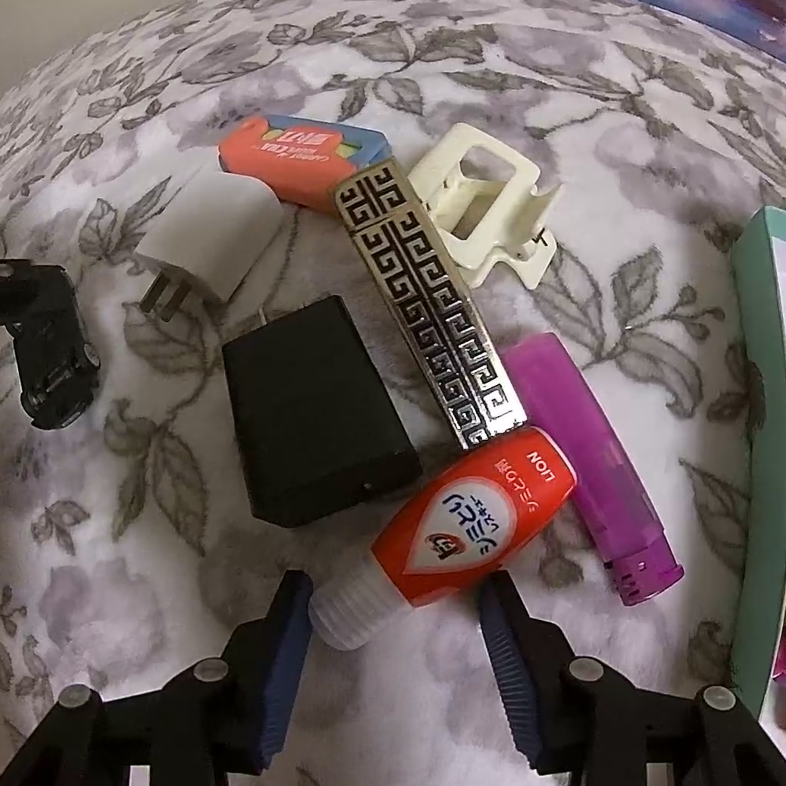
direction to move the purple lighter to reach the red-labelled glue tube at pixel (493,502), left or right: left
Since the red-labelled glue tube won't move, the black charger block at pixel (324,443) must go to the right in the image to meet it.
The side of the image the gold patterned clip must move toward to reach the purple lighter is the right.
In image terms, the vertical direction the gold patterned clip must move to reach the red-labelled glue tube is down.
